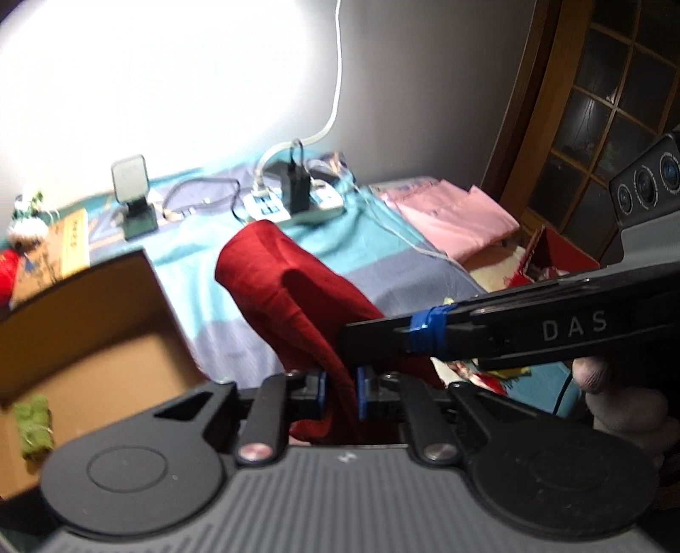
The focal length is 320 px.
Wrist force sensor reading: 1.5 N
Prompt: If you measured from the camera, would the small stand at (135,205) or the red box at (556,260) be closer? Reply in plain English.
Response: Of the two, the small stand at (135,205) and the red box at (556,260), the one nearest the camera is the small stand.

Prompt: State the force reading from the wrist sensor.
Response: 1.5 N

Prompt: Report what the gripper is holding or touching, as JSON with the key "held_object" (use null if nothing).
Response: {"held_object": "red cloth"}

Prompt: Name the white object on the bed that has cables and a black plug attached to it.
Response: A power strip

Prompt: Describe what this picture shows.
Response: A gripper holds a bunched-up red cloth over a bed with a striped blue and grey cover, with an open cardboard box on the left and a wooden-framed glass-paned door in the background.

